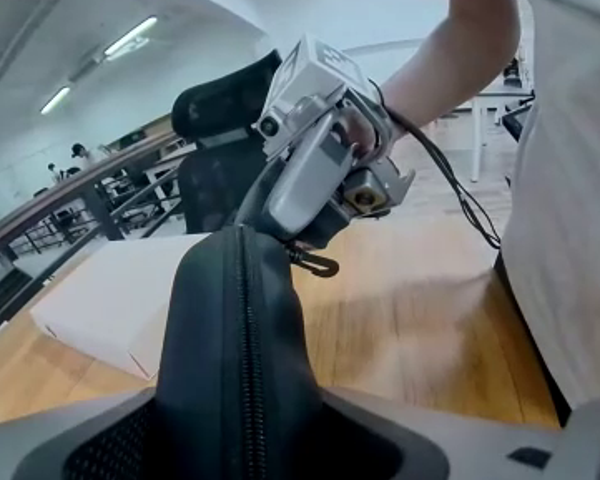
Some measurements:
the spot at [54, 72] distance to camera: 260cm
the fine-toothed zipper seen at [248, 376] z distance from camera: 8cm
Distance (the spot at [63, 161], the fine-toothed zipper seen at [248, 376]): 612cm
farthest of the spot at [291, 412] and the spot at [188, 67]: the spot at [188, 67]
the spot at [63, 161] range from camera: 363cm
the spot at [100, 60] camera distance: 293cm
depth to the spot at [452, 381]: 20cm
